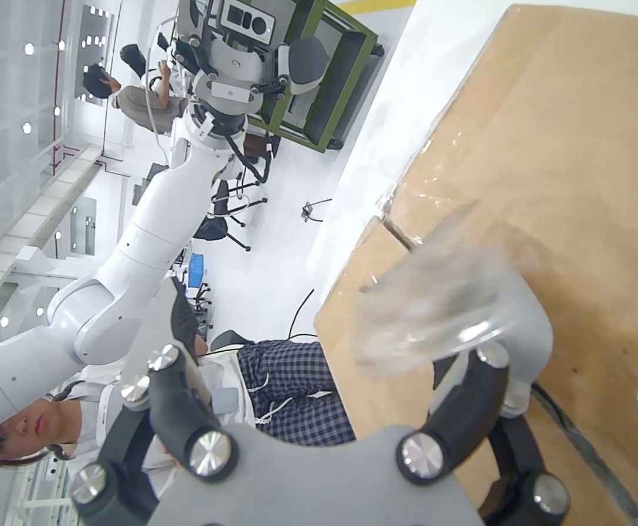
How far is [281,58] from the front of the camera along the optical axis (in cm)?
28.2

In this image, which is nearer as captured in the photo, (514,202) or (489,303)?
(489,303)

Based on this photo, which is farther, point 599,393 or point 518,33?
point 518,33

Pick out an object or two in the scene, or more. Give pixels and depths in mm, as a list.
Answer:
- box [596, 139]: 86 mm

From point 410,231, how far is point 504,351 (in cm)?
10.1

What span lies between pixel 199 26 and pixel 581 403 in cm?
36.1

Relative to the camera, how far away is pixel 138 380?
0.258 ft

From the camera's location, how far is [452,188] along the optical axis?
0.138m

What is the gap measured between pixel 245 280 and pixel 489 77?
3.003 m

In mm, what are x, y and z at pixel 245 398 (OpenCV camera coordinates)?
(-215, 392, 805)

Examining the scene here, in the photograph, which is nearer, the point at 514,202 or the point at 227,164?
the point at 514,202

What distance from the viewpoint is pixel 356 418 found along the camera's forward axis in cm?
18.6

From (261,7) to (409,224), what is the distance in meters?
1.725

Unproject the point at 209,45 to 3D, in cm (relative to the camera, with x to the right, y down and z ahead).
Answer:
(-10.9, -21.3, 26.7)

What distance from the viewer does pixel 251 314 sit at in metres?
2.707

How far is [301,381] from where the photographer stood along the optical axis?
31.36 inches

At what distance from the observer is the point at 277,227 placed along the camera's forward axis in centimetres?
246.2

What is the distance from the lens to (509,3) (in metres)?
0.266
